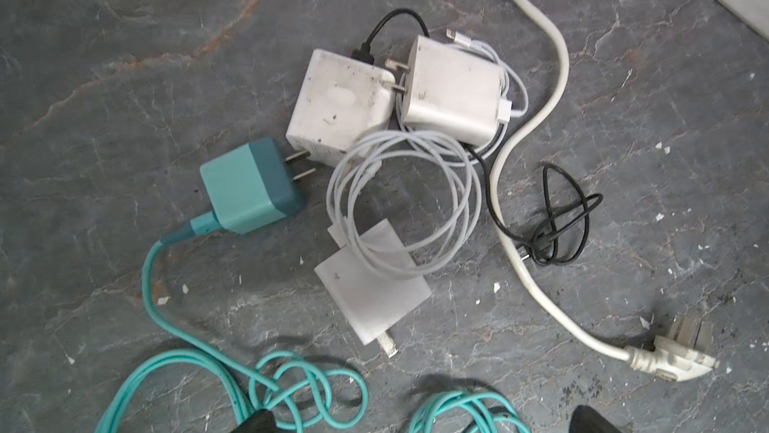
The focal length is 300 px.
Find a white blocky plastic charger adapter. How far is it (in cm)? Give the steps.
Pixel: (345, 99)
Edges: (298, 98), (386, 127)
Apparent span = √((386 - 298)² + (127 - 98)²) = 93 px
Real span ≈ 5.6 cm
Distance from the camera = focal length · real span / apparent span = 300 · 5.6 / 93 = 18.1 cm
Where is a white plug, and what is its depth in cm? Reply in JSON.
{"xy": [680, 360], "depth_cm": 19.1}
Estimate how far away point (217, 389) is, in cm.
18.8
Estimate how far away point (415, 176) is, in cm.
21.6
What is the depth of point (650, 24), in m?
0.247
